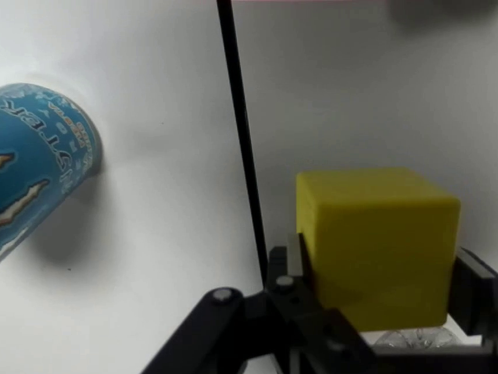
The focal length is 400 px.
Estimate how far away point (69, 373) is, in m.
0.347
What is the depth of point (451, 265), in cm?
14.4
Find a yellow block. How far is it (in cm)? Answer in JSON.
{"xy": [387, 270], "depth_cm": 14.2}
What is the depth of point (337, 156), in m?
0.248
